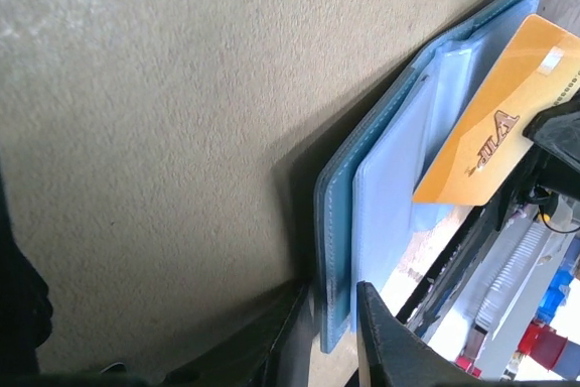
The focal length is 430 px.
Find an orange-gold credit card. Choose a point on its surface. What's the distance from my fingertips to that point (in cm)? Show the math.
Where the fingertips would meet: pixel (332, 287), depth ≈ 14.8 cm
Orange-gold credit card: pixel (546, 63), depth ≈ 16.9 cm
Forward = object depth − fingertip depth = 16.9 − 14.8 = 2.1 cm
Right of the fingertips ≈ 8.3 cm
Down from the fingertips ≈ -8.4 cm
Total distance = √(forward² + right² + down²) = √(2.1² + 8.3² + (-8.4)²) = 12.0 cm
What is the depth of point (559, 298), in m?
2.80
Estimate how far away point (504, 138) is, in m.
0.19
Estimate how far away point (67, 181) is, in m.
0.07
